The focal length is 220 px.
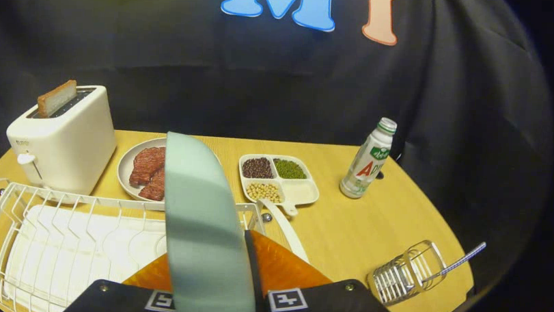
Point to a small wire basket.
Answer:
(405, 274)

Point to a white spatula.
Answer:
(284,228)

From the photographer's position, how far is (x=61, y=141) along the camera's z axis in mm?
190

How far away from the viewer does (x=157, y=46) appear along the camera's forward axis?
0.44m

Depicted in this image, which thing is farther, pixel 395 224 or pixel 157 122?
pixel 157 122

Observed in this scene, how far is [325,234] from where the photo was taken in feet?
1.19

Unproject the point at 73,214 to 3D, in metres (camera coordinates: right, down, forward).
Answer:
(-0.298, 0.111, 0.223)

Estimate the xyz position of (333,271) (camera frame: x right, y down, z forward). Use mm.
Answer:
(97, 202, 296)

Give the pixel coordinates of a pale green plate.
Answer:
[205, 239]

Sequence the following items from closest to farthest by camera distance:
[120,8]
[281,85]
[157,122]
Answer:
[120,8] → [157,122] → [281,85]

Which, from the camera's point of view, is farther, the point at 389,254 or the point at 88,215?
the point at 389,254

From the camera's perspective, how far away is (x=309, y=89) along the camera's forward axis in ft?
2.22

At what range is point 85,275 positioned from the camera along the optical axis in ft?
0.53

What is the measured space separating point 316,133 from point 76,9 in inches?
34.97

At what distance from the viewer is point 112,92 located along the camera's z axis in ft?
1.50

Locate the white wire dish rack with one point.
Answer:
[60,239]

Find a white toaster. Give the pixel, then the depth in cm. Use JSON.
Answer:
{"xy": [64, 141], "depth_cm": 19.6}

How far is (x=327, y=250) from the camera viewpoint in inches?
13.14

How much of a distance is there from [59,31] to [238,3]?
1.674 ft

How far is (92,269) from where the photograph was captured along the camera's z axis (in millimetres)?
175

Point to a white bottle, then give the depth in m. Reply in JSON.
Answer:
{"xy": [367, 159], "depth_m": 0.416}

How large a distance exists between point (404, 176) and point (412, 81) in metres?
0.52

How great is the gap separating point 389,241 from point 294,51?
600 mm
